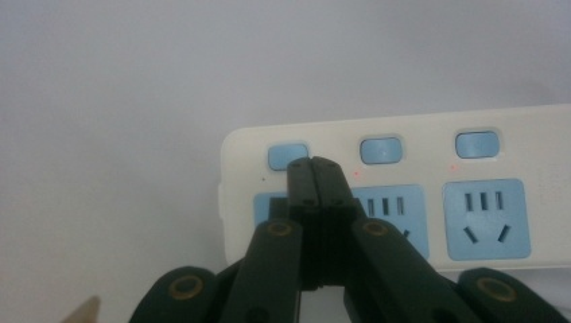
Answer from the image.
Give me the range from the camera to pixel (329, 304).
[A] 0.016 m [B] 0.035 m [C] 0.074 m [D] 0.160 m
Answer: D
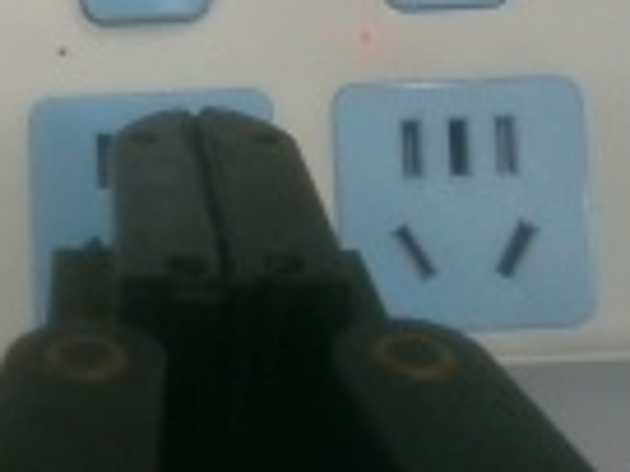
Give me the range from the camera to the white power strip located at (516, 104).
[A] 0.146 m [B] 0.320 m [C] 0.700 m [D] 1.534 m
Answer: A
